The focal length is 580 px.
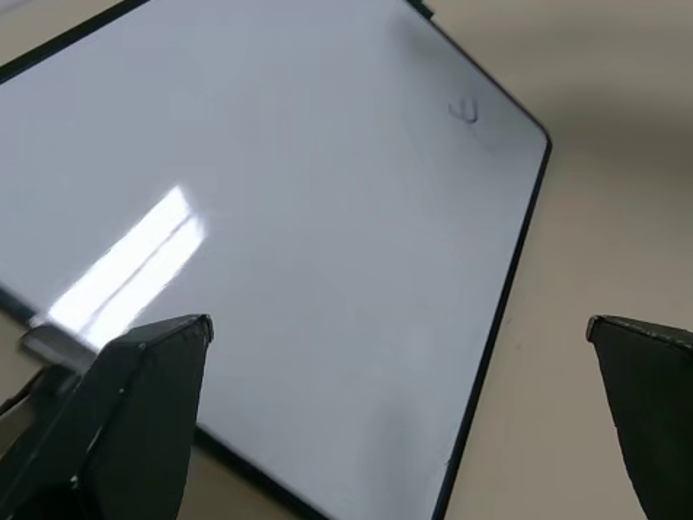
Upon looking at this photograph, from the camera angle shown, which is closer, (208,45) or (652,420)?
(652,420)

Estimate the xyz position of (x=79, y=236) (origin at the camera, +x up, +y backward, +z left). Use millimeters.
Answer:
(6, -161, 74)

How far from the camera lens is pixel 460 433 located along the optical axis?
20.6 centimetres

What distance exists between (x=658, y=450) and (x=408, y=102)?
226 millimetres

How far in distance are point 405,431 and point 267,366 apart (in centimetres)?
5.5

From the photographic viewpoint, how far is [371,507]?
6.87 inches

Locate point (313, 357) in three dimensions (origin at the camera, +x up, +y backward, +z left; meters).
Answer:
(-0.032, -0.187, 0.011)

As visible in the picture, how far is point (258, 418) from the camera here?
16.6 cm

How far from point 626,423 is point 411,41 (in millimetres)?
261

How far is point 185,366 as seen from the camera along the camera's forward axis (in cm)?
9.0

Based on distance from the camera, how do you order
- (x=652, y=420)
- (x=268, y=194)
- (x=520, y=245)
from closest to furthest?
(x=652, y=420) → (x=268, y=194) → (x=520, y=245)

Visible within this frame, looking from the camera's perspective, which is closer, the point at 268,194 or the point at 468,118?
the point at 268,194

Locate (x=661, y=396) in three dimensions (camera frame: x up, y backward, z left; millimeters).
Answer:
(-19, -79, -45)

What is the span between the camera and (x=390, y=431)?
0.19 meters

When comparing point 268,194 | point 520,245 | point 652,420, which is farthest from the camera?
point 520,245

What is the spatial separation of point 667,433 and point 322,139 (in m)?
0.18

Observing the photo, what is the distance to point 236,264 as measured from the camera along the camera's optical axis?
0.607 ft

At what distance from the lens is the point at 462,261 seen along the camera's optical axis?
25.0 cm

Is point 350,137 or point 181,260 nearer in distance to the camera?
point 181,260

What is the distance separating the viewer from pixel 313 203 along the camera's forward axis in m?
0.21

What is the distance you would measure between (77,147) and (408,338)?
0.13 m

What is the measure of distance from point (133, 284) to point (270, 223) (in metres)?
0.05

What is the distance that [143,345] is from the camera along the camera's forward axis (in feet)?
0.25
